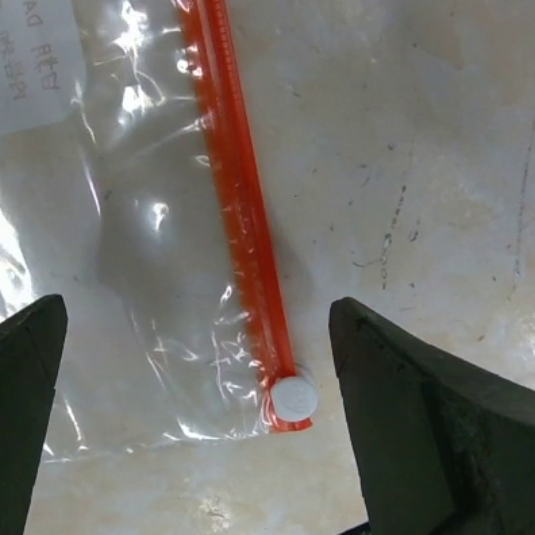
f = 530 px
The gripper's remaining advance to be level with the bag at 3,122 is 4 cm.
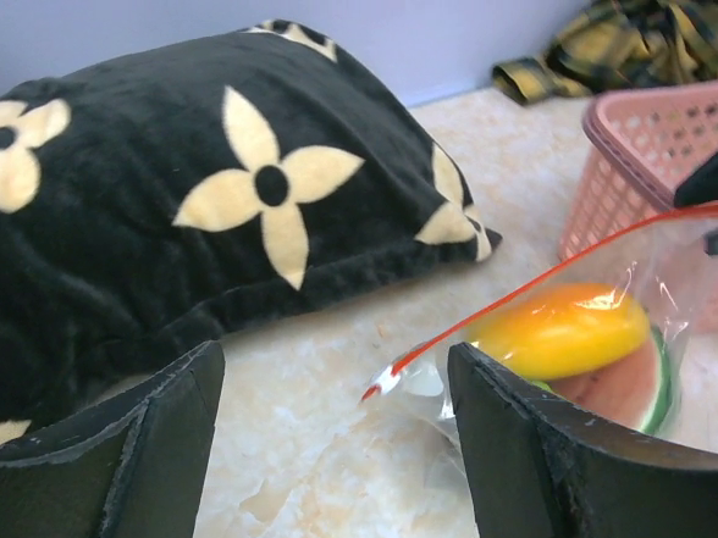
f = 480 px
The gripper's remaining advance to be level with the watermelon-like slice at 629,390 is 8 cm.
